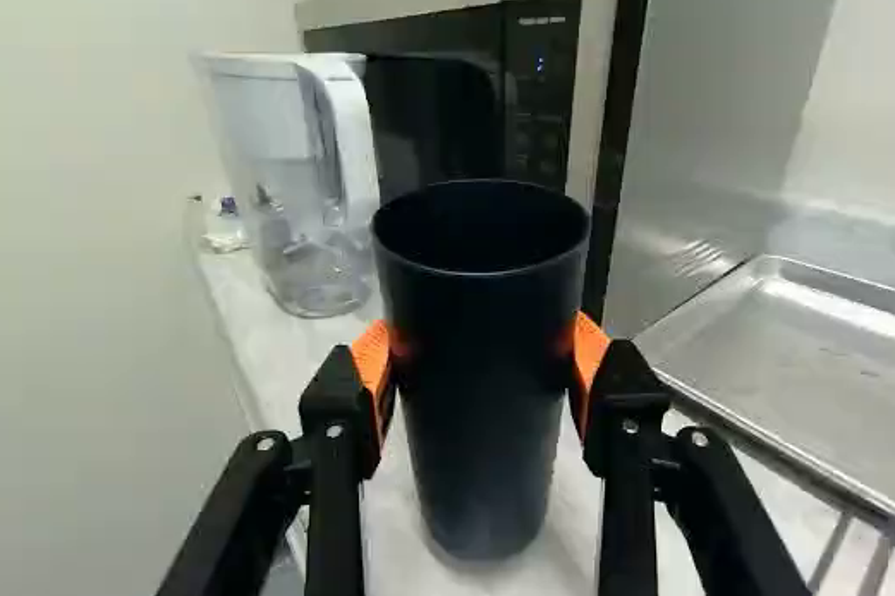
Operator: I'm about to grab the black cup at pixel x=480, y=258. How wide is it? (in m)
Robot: 0.065 m wide.
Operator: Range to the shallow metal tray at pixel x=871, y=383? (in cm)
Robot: 34.6 cm, roughly.
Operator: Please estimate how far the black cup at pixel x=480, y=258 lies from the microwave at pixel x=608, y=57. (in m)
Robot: 0.132 m
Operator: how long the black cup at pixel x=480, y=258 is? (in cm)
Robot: My estimate is 17.4 cm.
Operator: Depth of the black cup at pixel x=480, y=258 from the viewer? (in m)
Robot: 0.198 m.
